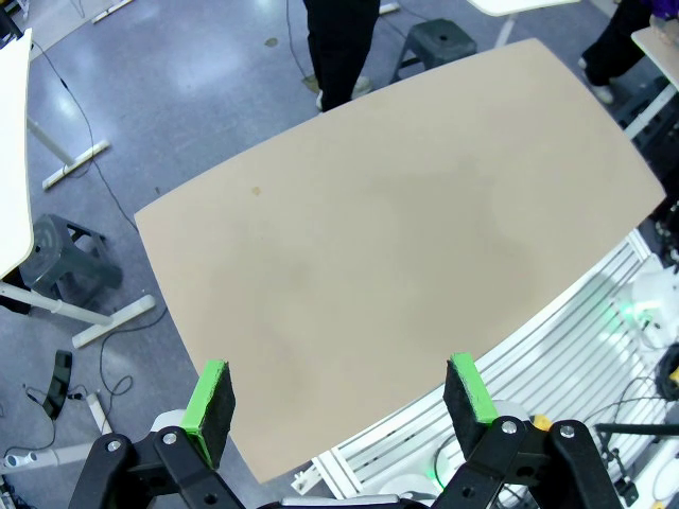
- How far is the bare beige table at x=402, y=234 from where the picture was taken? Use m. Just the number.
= 0.73
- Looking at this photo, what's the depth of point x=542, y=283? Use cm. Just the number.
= 70
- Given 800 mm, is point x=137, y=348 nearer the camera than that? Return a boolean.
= False
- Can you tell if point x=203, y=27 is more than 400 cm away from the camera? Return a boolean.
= False
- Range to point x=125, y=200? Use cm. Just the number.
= 173
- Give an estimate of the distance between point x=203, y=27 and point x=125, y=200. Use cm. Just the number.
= 132
